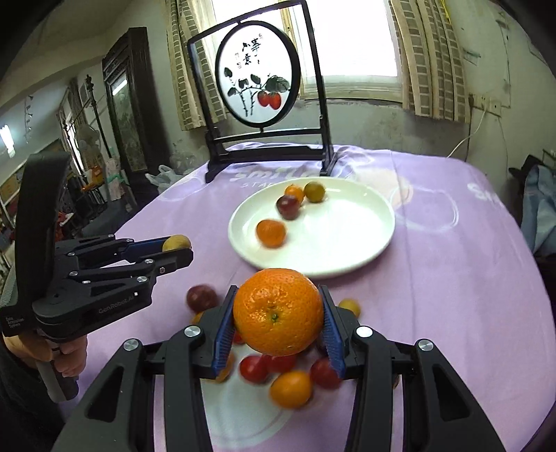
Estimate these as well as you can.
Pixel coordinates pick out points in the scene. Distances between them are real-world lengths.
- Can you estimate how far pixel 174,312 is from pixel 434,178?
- about 564 mm
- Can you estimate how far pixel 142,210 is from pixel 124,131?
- about 1437 mm
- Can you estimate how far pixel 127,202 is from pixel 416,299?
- about 2172 mm
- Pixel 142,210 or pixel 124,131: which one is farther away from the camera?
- pixel 124,131
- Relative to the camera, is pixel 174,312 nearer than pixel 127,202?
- yep
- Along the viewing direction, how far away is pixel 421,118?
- about 757 mm
